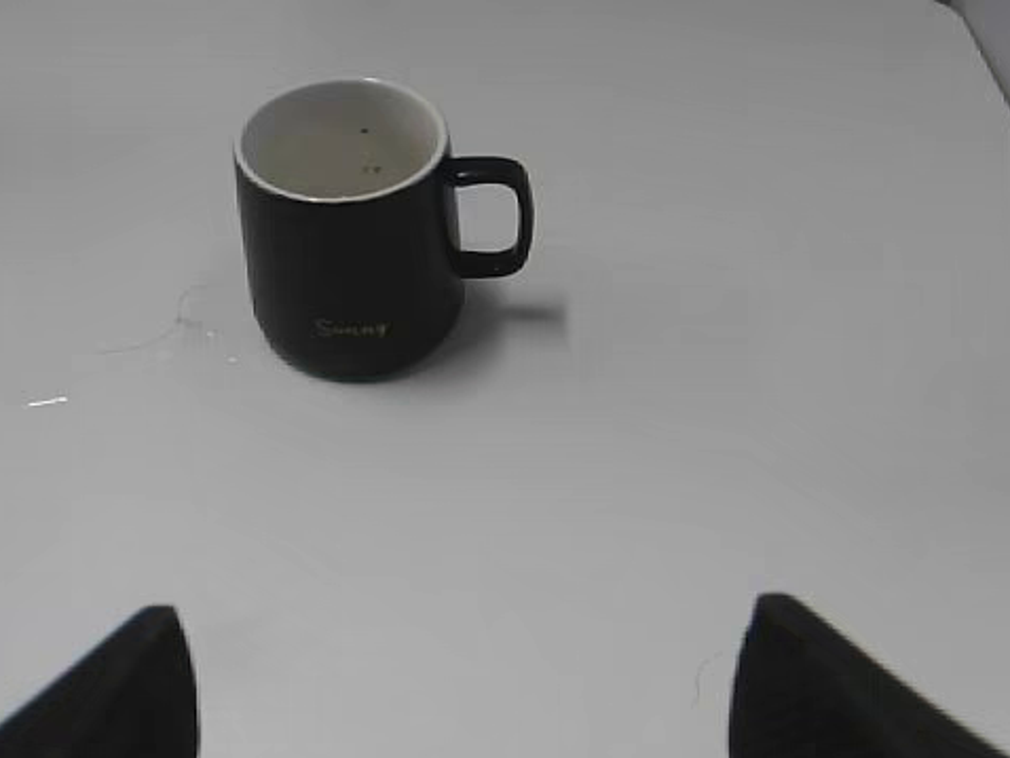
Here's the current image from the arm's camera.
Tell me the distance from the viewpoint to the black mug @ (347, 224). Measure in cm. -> Around 36.8 cm
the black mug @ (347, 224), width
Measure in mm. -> Around 112 mm
